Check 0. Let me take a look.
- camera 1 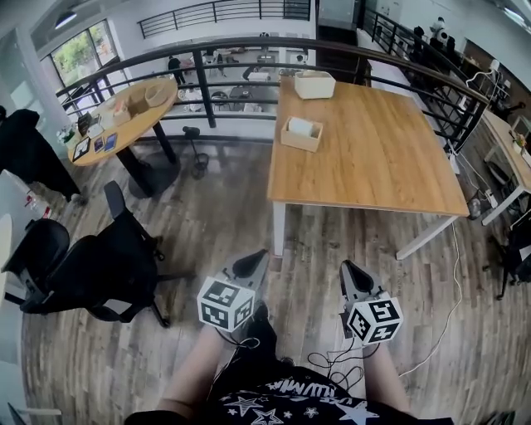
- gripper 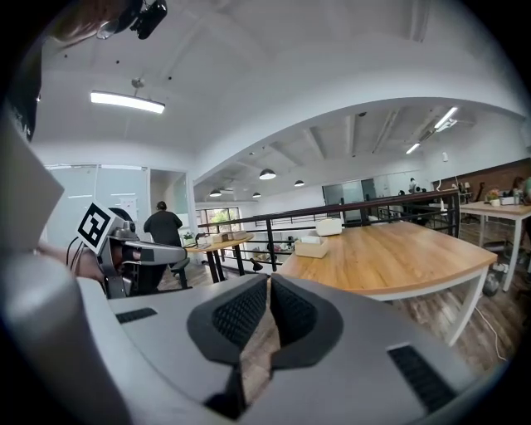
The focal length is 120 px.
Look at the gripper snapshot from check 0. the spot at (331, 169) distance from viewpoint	5.95 metres
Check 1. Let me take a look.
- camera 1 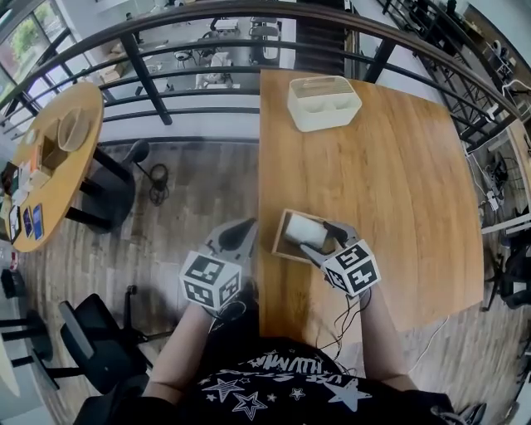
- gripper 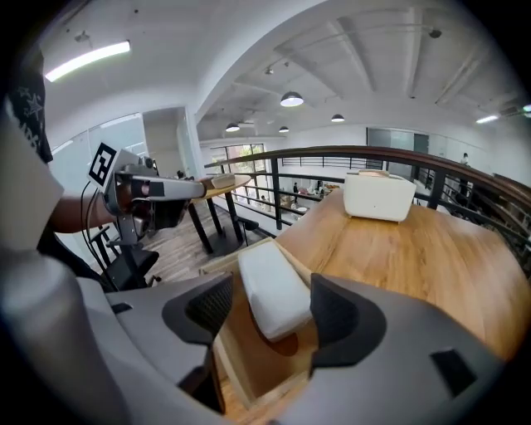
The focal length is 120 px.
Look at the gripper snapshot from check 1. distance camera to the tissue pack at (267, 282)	0.12 metres
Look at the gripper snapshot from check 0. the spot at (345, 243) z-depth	0.76 metres
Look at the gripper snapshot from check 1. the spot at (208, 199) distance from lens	1.53 metres
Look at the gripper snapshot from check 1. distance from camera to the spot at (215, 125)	4.74 metres
